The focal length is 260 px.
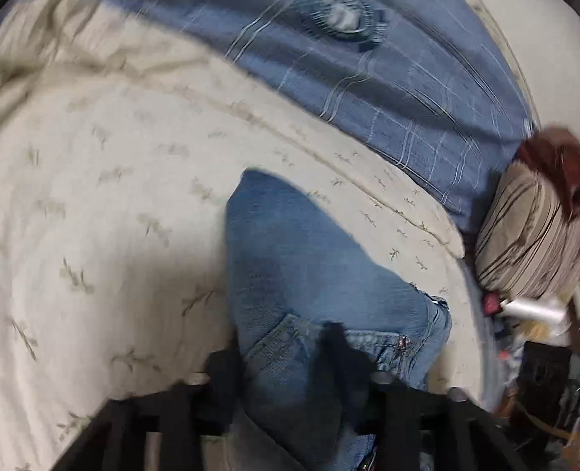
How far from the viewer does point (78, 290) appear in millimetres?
99

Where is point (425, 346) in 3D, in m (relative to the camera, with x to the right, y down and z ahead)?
(0.090, 0.071, 0.141)

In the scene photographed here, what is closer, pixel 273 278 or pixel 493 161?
pixel 273 278

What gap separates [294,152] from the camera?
0.884 ft

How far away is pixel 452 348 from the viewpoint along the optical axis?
10.85 inches

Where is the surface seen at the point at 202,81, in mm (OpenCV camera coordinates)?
(-98, -180, 245)

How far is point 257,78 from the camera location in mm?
296

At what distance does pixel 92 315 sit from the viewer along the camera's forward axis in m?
0.099

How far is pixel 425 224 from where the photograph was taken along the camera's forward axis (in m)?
0.373

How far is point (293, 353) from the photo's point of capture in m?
0.103

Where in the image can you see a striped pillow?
[533,236]

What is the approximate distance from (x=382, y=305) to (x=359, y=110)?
1.060 feet

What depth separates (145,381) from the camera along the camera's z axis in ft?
0.325

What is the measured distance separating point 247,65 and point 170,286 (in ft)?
0.968

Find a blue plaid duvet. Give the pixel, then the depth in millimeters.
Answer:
[371, 73], 308 millimeters

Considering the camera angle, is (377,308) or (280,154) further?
(280,154)

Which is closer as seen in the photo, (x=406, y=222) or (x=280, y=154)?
(x=280, y=154)

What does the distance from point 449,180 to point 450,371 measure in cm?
36.9

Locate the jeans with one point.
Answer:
(306, 278)

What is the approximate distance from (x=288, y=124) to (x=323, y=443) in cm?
29.9
